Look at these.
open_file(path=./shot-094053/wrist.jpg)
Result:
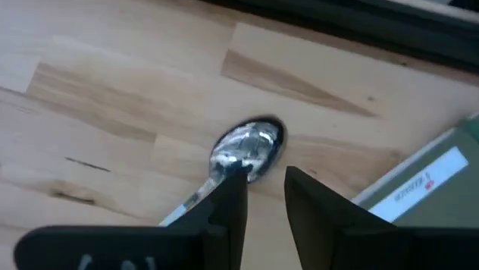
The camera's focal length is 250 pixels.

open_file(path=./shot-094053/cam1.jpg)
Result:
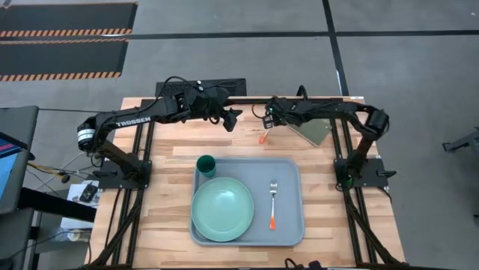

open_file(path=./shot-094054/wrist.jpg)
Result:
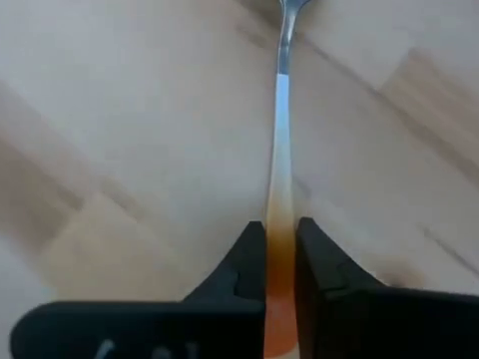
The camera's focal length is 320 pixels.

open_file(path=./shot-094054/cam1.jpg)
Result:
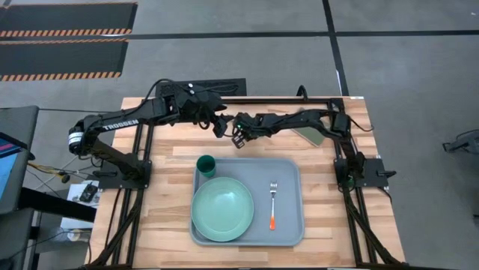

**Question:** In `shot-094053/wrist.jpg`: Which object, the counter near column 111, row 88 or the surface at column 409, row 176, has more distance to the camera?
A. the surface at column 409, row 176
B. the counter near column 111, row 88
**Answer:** B.

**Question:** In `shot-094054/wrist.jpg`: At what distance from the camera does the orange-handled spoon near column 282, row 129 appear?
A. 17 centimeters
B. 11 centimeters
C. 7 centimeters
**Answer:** B.

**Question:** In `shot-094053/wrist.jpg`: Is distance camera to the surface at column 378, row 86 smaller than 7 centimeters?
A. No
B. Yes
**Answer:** A.

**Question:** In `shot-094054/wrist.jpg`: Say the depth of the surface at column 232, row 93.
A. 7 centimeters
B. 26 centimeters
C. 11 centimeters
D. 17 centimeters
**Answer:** C.

